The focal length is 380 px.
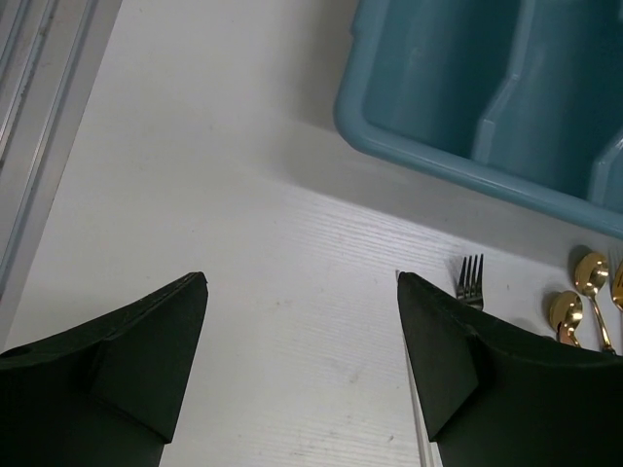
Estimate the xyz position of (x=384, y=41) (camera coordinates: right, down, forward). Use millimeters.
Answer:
(64, -180, 345)

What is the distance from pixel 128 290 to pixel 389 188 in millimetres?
246

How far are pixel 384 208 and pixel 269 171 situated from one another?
0.113 m

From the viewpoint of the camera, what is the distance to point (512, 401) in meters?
0.063

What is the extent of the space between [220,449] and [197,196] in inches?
8.38

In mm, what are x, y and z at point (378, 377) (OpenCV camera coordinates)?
(58, 125, 343)

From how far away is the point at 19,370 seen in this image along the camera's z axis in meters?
0.057

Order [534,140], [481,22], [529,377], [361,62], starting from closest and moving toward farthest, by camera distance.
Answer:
1. [529,377]
2. [361,62]
3. [481,22]
4. [534,140]

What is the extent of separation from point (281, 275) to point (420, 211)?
0.478 feet

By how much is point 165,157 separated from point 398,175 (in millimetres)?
211

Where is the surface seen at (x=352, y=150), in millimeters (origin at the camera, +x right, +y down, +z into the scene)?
(36, -83, 357)

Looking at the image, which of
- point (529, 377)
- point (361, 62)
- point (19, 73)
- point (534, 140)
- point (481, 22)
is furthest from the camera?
point (534, 140)

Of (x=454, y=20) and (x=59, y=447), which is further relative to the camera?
(x=454, y=20)

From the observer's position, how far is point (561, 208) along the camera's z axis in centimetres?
29.3

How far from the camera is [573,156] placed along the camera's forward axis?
36.4 cm

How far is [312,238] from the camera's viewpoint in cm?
34.2

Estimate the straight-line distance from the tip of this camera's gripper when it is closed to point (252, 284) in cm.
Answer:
18.7

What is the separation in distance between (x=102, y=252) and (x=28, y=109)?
136 mm

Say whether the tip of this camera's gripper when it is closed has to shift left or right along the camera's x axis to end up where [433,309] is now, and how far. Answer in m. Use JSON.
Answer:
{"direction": "right", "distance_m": 0.038}

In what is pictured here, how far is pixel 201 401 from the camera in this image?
0.313 m

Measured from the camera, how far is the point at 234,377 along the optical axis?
12.56 inches

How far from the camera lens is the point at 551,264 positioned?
38.8 centimetres

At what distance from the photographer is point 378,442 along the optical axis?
1.111 feet

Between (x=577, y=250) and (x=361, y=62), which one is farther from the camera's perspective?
(x=577, y=250)

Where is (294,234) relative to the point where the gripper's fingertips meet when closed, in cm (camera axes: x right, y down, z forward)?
(-1.2, -2.0, 19.0)

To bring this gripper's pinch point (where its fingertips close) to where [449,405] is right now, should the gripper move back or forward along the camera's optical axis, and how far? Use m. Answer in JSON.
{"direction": "back", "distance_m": 0.057}

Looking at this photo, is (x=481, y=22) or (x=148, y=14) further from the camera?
(x=481, y=22)
